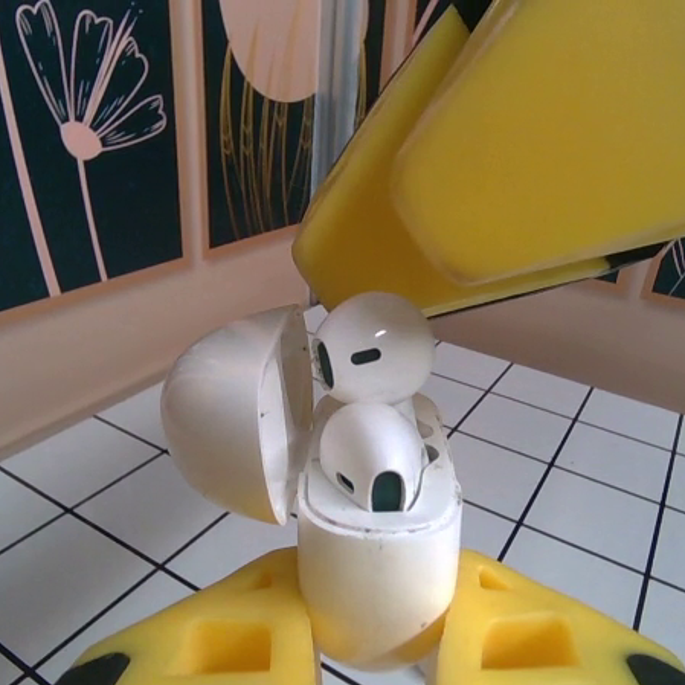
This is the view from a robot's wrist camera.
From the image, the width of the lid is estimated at 0.02 m.
